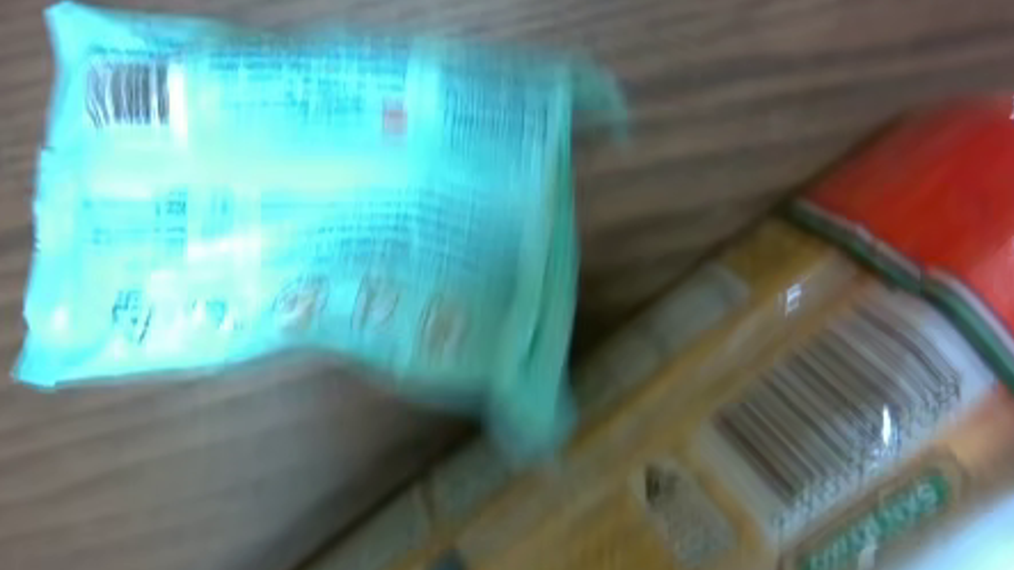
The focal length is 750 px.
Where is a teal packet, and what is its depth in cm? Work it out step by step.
Position in the image: (307, 195)
Edges: (38, 184), (575, 261)
Apparent size = √((575 - 38)² + (261 - 184)²) = 542 px
Real size ≈ 11.4 cm
Distance = focal length × real size / apparent size = 750 × 11.4 / 542 = 15.8 cm
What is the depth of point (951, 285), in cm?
12.1
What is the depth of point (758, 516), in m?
0.127
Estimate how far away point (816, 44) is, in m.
0.162
